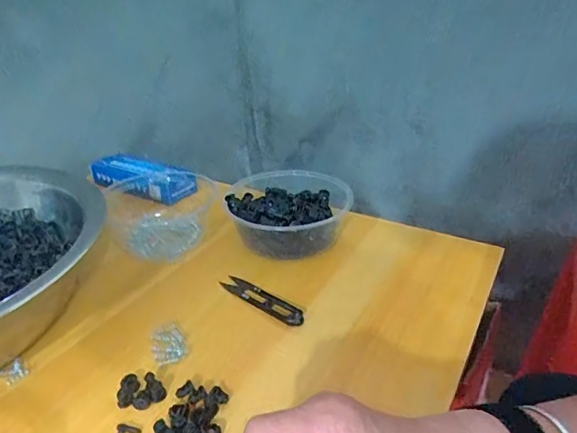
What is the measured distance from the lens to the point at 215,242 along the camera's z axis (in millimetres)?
547

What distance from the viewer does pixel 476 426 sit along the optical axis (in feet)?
0.82

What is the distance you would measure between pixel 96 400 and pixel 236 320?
132mm

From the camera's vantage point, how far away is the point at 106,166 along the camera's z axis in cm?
67.9

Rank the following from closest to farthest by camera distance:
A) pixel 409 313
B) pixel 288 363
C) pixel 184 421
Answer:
pixel 184 421 → pixel 288 363 → pixel 409 313

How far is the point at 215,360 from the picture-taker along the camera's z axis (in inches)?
15.40

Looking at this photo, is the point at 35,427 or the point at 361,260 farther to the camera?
the point at 361,260

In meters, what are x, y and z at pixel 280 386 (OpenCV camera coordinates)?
(-0.006, 0.133, 0.371)

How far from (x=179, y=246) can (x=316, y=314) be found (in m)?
0.19

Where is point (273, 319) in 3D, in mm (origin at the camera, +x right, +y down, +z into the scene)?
(-14, 93, 432)

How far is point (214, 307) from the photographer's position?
1.497ft

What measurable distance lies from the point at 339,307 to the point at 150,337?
0.563 ft

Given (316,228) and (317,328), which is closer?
(317,328)

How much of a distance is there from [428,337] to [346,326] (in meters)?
0.08

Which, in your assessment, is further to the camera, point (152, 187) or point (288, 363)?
point (152, 187)

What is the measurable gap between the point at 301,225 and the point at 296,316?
0.09 meters

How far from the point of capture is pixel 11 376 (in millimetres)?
375

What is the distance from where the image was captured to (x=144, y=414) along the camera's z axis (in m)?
0.34

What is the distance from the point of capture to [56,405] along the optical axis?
13.96 inches

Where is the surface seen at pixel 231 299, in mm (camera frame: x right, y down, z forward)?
(-55, 80, 461)

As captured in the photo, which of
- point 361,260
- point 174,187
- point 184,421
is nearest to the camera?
point 184,421

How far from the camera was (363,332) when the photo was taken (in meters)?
0.41
